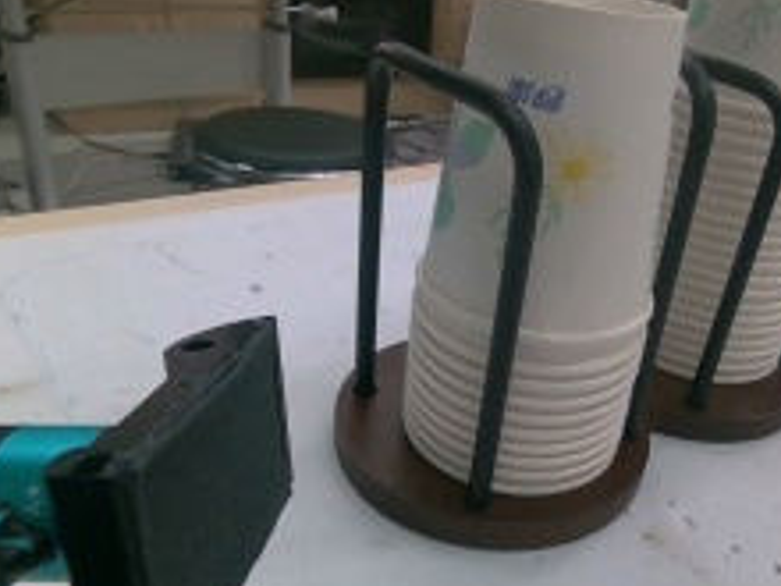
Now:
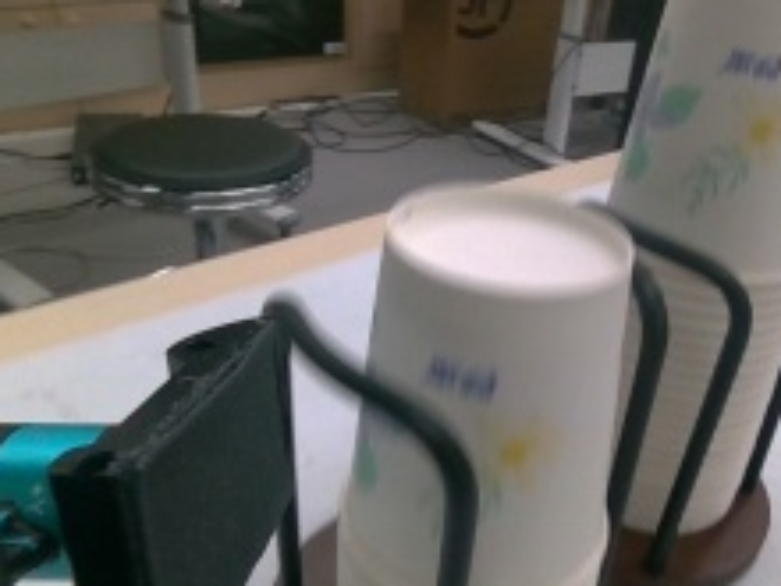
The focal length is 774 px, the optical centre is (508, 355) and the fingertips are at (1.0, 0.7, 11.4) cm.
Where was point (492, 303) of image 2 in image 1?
[568, 14]
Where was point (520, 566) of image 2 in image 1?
[572, 297]
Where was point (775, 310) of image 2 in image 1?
out of view
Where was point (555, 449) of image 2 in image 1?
[610, 171]
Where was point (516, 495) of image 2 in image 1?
[574, 213]
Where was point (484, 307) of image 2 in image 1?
[561, 19]
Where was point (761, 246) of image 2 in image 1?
out of view
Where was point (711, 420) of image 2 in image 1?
[752, 246]
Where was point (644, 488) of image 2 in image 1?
[689, 330]
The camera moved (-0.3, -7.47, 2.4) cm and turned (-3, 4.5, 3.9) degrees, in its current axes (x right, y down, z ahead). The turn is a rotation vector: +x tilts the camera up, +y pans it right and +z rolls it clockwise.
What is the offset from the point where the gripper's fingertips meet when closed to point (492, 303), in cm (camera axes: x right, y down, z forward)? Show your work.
Same point in image 1: (568, 14)
Lens distortion: small
Corrected for the turn = (568, 14) rotated by (3, -4.5, -3.9) degrees = (483, -36)
Parallax in y = -36 - 303 = -339 px
Pixels from centre = -36 - 355 = -391 px
Depth = (focal length × move down - pixels from centre × move ahead) / parallax = (774 × (-7.47) - (-391) × 2.4) / (-339) = (-5781.78 - (-938.4)) / (-339) = -4843.38 / (-339) = 14.3 cm
Right of the camera = (x - centre x) × depth / focal length = (492 - 508) × 14.3 / 774 = -0.3 cm
Down from the camera = (y - centre y) × depth / focal length = (303 - 355) × 14.3 / 774 = -1.0 cm
From the fingertips = (right, down, depth) - fingertips = (-0.3, -1.0, 14.3) - (1.0, 0.7, 11.4) = (-1.3, -1.7, 2.9) cm
Between the fingers? no
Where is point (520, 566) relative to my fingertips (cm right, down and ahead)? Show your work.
Same point in image 1: (572, 297)
Lens distortion: small
Corrected for the turn = (572, 297) rotated by (3, -4.5, -3.9) degrees = (506, 254)
Parallax in y = 254 - 566 = -312 px
Pixels from centre = 254 - 355 = -101 px
Depth = (focal length × move down - pixels from centre × move ahead) / parallax = (774 × (-7.47) - (-101) × 2.4) / (-312) = (-5781.78 - (-242.4)) / (-312) = -5539.38 / (-312) = 17.8 cm
Right of the camera = (x - centre x) × depth / focal length = (520 - 508) × 17.8 / 774 = 0.3 cm
Down from the camera = (y - centre y) × depth / focal length = (566 - 355) × 17.8 / 774 = 4.9 cm
From the fingertips = (right, down, depth) - fingertips = (0.3, 4.9, 17.8) - (1.0, 0.7, 11.4) = (-0.7, 4.2, 6.4) cm
Between the fingers? no
